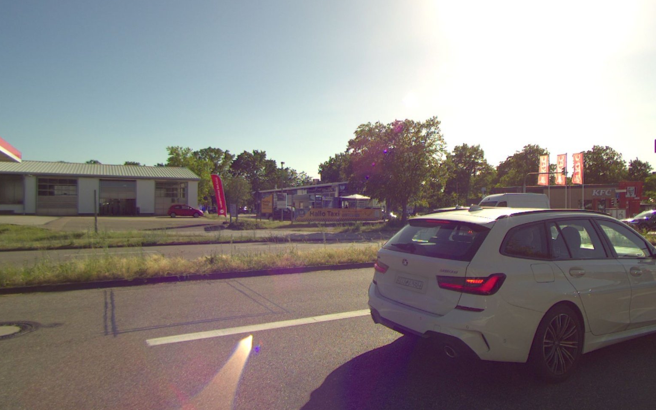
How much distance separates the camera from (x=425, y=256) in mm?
3578

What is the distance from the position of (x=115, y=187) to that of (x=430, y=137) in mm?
38771

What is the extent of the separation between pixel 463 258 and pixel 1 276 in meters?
7.44

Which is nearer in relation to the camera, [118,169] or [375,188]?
[375,188]

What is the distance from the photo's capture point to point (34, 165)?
49381 mm

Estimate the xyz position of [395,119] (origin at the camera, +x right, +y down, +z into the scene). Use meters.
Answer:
(5.13, -6.23, 31.50)

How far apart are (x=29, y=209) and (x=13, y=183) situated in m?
3.04

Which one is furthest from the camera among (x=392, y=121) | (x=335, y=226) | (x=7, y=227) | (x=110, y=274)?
(x=392, y=121)

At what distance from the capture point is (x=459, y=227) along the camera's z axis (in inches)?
144

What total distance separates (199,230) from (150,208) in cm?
3237

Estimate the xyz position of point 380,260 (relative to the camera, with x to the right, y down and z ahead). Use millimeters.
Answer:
(529, 532, 4194)

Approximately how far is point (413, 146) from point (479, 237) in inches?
1097

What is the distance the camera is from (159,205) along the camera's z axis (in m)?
54.2

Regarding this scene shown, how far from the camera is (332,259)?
32.4 feet

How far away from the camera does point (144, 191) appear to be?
53.1 metres

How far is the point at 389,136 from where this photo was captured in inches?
1265

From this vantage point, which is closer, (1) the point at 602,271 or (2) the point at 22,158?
(1) the point at 602,271

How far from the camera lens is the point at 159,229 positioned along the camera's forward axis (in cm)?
2427

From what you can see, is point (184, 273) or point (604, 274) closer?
point (604, 274)

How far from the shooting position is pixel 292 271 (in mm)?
8913

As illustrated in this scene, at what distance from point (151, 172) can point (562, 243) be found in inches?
2167

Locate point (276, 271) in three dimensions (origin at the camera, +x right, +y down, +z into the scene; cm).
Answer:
(-107, 133, 886)

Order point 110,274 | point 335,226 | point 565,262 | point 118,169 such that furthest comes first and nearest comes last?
point 118,169 → point 335,226 → point 110,274 → point 565,262
